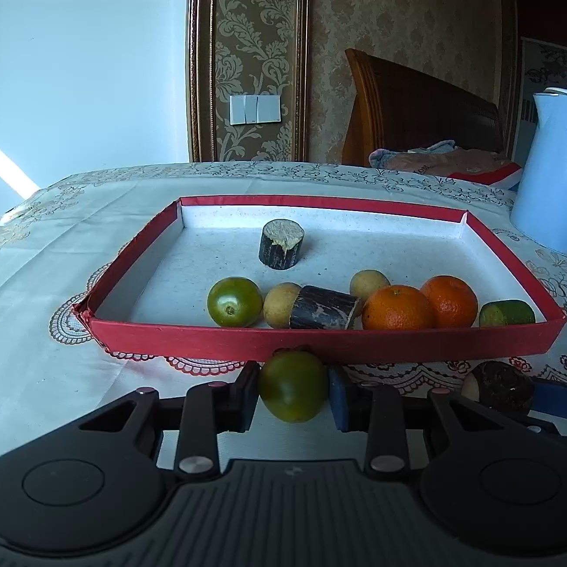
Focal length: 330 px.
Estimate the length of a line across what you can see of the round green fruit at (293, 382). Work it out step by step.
True size ≈ 3.3 cm
Opposite edges: (293, 350), (293, 422)
Size in the image = 422 − 350 = 72 px
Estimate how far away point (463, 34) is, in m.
1.370
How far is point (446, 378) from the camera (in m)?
0.176
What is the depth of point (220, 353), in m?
0.177
